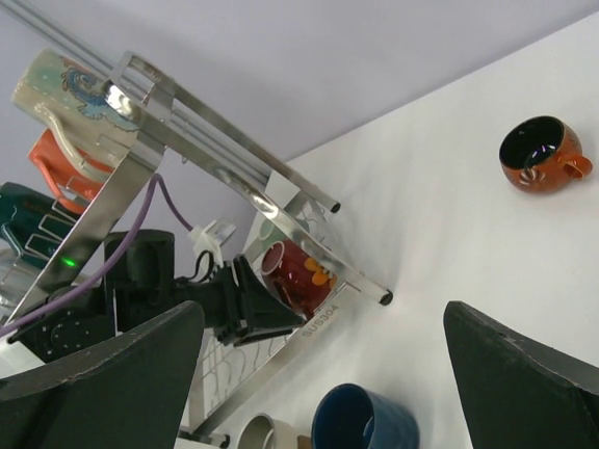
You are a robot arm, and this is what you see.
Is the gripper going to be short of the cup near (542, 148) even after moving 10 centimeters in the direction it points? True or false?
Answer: True.
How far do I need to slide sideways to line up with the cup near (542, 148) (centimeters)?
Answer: Roughly 25.4 centimeters to the right.
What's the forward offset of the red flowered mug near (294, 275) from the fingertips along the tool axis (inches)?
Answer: The red flowered mug near (294, 275) is 10.3 inches ahead.
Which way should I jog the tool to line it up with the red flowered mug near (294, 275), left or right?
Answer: The red flowered mug near (294, 275)? left.
